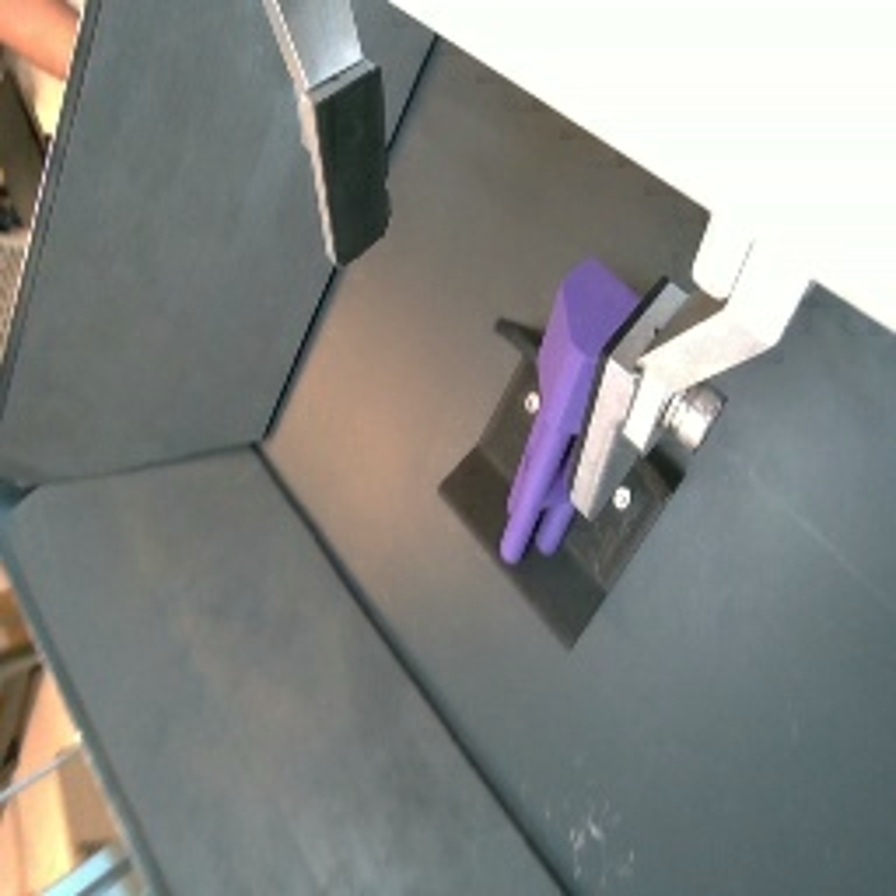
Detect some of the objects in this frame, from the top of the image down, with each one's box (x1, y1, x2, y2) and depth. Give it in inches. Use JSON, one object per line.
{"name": "purple plastic object", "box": [500, 259, 637, 564], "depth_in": 10.0}
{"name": "black plastic holder", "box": [441, 322, 690, 648], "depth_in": 14.2}

